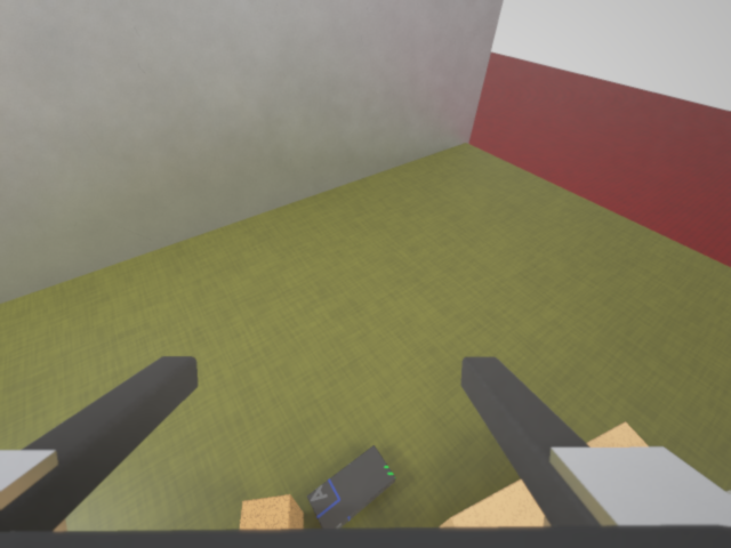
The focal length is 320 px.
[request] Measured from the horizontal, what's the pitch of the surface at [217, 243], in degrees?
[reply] 0
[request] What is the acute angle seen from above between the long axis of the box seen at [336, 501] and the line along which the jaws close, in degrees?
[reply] 34
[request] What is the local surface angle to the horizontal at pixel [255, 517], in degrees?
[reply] 0
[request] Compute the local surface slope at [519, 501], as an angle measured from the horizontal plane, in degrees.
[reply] 0
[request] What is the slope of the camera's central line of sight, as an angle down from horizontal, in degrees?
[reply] 46
